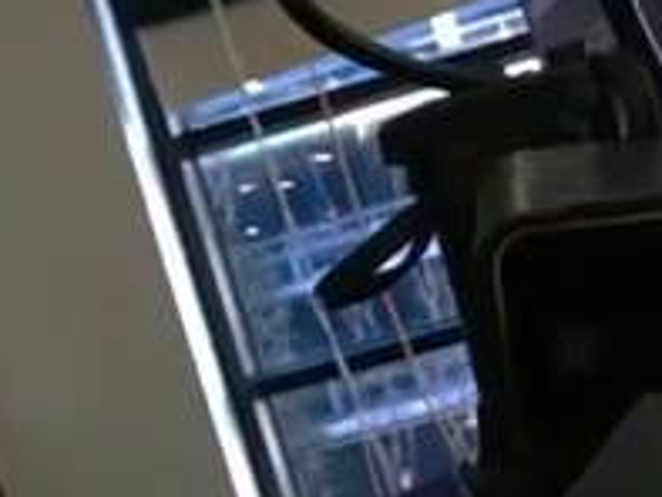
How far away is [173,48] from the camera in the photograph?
3.642m

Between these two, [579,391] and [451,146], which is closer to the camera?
[579,391]

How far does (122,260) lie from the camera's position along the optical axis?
3601 millimetres

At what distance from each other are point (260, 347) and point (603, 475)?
3.618 meters

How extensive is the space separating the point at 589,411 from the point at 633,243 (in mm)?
31

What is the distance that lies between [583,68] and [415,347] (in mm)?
3354

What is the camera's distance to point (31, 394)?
3.691 meters

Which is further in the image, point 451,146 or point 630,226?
point 451,146

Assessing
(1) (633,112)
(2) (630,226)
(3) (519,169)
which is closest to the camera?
(2) (630,226)

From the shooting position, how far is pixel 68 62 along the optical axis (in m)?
3.590

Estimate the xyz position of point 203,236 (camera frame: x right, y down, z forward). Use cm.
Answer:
(-38.1, -3.8, 369.7)

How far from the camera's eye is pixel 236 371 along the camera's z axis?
12.145 ft

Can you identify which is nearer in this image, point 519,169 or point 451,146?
point 519,169

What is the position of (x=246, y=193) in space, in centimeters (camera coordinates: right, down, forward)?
(-24.3, -17.8, 364.1)

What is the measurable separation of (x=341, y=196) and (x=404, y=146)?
332.1cm

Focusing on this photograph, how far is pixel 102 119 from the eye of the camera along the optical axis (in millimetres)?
3583

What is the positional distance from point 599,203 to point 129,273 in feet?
11.448

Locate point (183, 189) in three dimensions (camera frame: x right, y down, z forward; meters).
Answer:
(-0.443, -0.189, 3.698)

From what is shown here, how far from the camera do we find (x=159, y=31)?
3649 millimetres

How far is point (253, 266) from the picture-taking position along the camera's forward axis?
12.001 feet

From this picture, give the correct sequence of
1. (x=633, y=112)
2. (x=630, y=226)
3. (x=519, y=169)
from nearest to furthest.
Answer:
(x=630, y=226) → (x=519, y=169) → (x=633, y=112)

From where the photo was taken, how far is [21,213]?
3.656m

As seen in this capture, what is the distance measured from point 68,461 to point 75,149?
0.973 m
